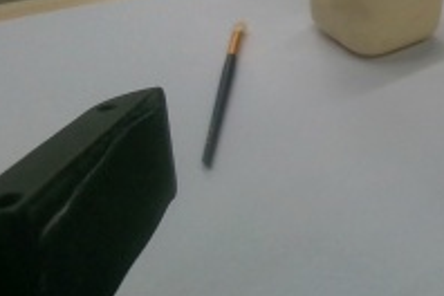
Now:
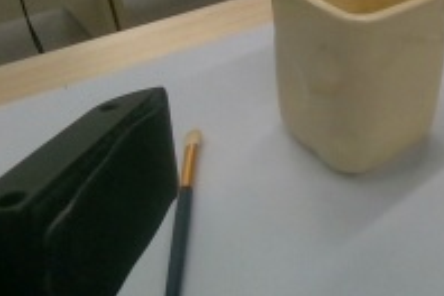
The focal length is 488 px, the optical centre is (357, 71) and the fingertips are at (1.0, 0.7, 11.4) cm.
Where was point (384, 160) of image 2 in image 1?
[394, 47]
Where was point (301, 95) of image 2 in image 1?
out of view
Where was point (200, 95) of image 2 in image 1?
[245, 5]
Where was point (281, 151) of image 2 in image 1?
[310, 41]
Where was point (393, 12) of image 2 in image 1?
out of view
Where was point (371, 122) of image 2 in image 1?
[381, 2]
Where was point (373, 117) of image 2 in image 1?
out of view
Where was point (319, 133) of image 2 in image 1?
[340, 18]
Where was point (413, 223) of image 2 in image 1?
[414, 90]
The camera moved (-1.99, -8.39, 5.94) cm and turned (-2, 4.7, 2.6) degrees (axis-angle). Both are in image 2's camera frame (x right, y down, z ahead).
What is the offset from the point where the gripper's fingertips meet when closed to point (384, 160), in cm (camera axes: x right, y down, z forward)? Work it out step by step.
Same point in image 1: (394, 47)
Lens distortion: small
Corrected for the turn = (394, 47) rotated by (2, -4.7, -2.6) degrees = (352, 29)
Disparity in y = 29 - 160 = -131 px
Pixels from centre = 29 - 71 = -42 px
Depth = (focal length × move down - pixels from centre × move ahead) / disparity = (488 × (-8.39) - (-42) × 5.94) / (-131) = (-4094.32 - (-249.48)) / (-131) = -3844.84 / (-131) = 29.3 cm
Right of the camera = (x - centre x) × depth / focal length = (384 - 357) × 29.3 / 488 = 1.6 cm
Down from the camera = (y - centre y) × depth / focal length = (160 - 71) × 29.3 / 488 = 5.3 cm
From the fingertips = (right, down, depth) - fingertips = (1.6, 5.3, 29.3) - (1.0, 0.7, 11.4) = (0.6, 4.6, 17.9) cm
Between the fingers? no
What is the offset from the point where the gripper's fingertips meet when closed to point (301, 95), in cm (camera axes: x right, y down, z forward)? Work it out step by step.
Same point in image 1: out of view, so can't triangulate
Estimated depth ≈ 27.9 cm
Right of the camera = (x - centre x) × depth / focal length = (301 - 357) × 27.9 / 488 = -3.2 cm
Down from the camera = (y - centre y) × depth / focal length = (95 - 71) × 27.9 / 488 = 1.4 cm
From the fingertips = (right, down, depth) - fingertips = (-3.2, 1.4, 27.9) - (1.0, 0.7, 11.4) = (-4.2, 0.7, 16.5) cm
Between the fingers? no
